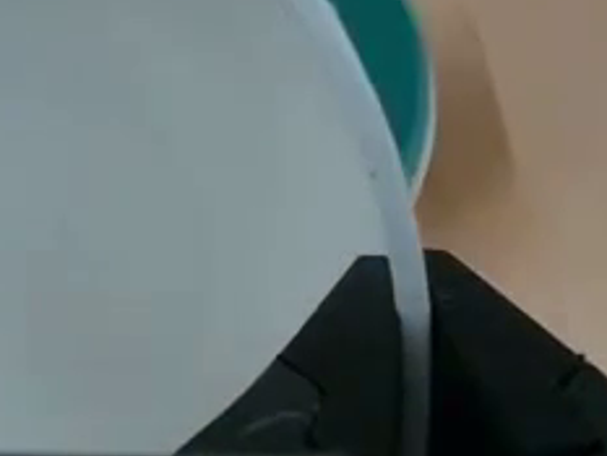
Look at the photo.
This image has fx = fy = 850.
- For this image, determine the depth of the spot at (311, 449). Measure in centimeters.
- The spot at (311, 449) sits about 6.1 cm away.
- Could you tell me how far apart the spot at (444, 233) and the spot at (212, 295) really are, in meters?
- About 0.219 m.
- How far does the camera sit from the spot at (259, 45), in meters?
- About 0.108 m from the camera.
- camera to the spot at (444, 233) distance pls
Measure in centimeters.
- That's 33.7 cm.
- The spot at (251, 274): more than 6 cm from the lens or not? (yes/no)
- Yes.
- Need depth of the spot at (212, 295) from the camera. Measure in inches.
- It's roughly 5.1 in from the lens.
